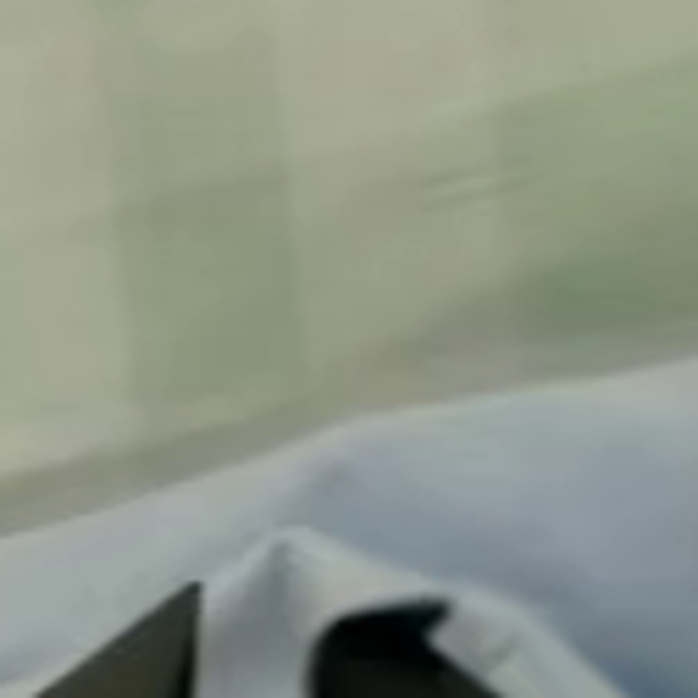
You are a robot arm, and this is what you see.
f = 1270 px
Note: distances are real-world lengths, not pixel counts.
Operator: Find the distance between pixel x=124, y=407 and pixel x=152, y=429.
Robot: 8 millimetres
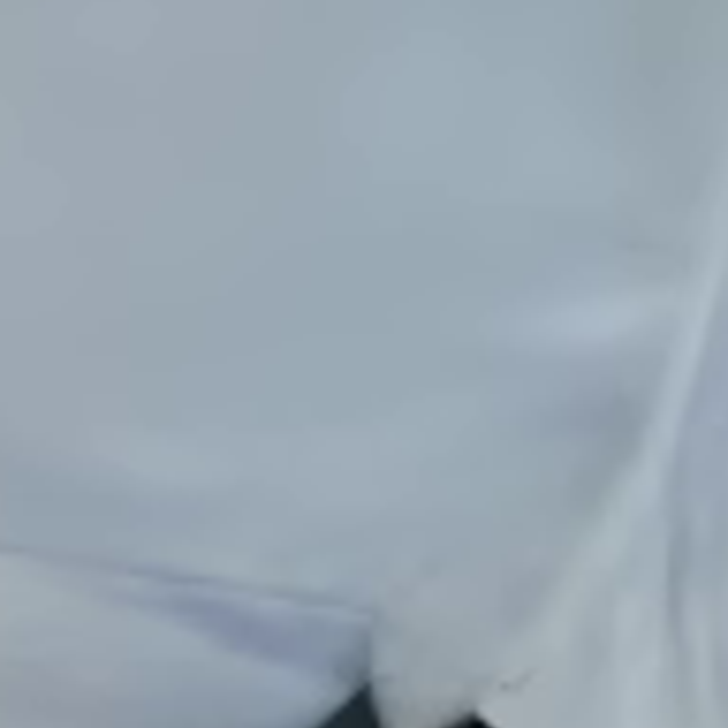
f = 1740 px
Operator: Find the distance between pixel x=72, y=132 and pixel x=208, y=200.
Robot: 23 millimetres
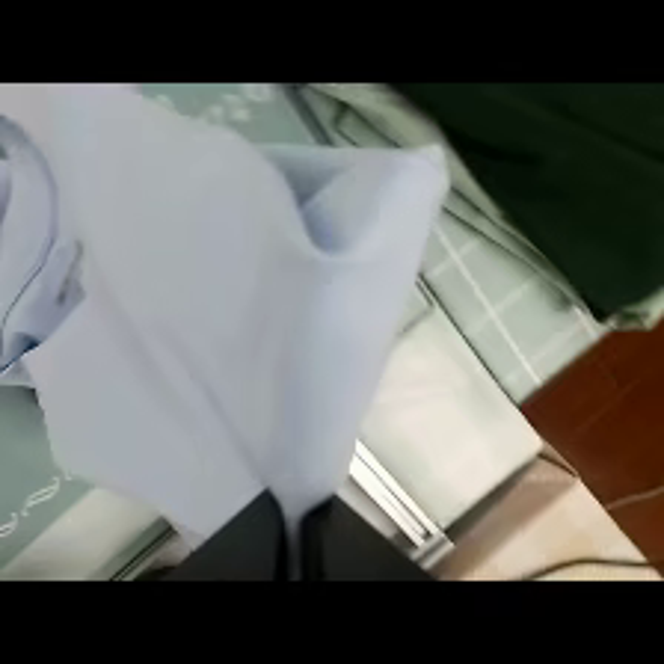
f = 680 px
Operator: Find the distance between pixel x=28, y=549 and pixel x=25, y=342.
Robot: 141 millimetres
